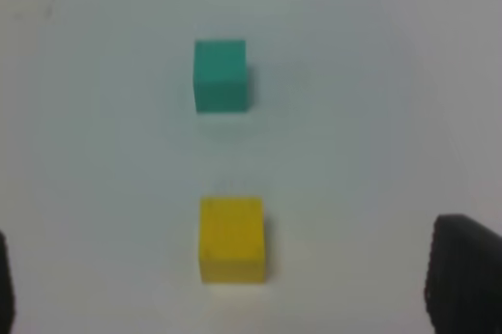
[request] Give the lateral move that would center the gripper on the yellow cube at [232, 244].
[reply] 2.1 centimetres right.
